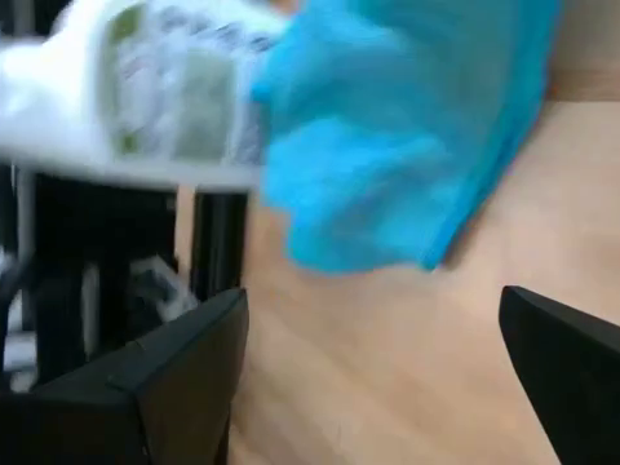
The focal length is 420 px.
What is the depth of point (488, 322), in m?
0.180
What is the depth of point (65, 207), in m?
0.613
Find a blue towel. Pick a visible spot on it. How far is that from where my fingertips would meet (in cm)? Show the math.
Where the fingertips would meet: at (379, 305), depth ≈ 10.9 cm
Blue towel: at (402, 83), depth ≈ 15.9 cm
Forward = object depth - fingertip depth = 15.9 - 10.9 = 5.0 cm
Right of the fingertips ≈ 1.4 cm
Down from the fingertips ≈ -7.6 cm
Straight-line distance = √(forward² + right² + down²) = √(5.0² + 1.4² + (-7.6)²) = 9.2 cm
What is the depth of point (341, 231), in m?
0.189
